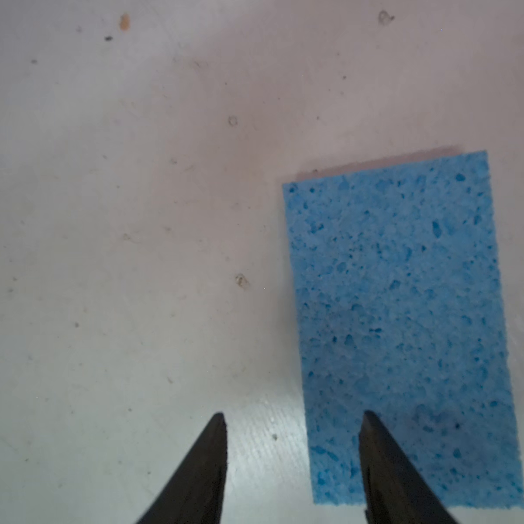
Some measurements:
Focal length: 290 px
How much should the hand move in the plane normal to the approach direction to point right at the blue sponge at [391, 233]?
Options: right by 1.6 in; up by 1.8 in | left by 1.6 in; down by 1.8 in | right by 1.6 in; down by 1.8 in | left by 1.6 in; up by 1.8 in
right by 1.6 in; up by 1.8 in

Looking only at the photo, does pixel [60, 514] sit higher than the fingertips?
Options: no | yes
no

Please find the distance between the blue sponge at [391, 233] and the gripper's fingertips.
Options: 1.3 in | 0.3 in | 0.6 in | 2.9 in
2.9 in

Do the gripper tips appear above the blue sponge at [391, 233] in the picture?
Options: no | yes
no

